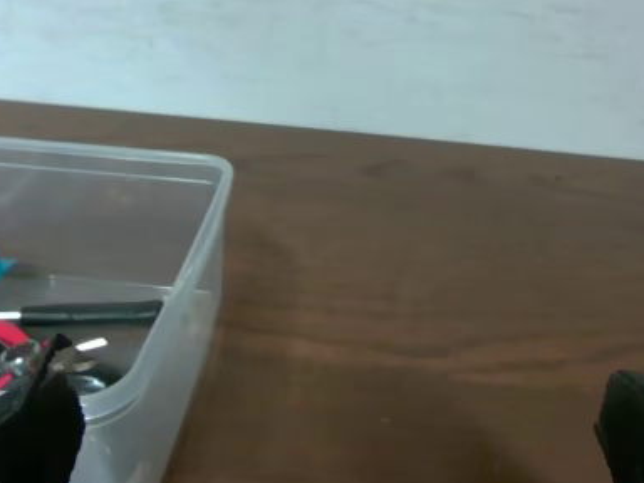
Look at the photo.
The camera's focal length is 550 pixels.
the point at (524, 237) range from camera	46cm.
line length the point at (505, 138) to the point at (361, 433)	42cm.
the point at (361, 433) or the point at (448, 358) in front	The point at (361, 433).
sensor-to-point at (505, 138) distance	60cm.
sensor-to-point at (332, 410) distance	30cm.
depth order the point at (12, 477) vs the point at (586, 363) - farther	The point at (586, 363).
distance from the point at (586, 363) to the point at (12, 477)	34cm.
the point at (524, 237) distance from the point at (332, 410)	25cm.
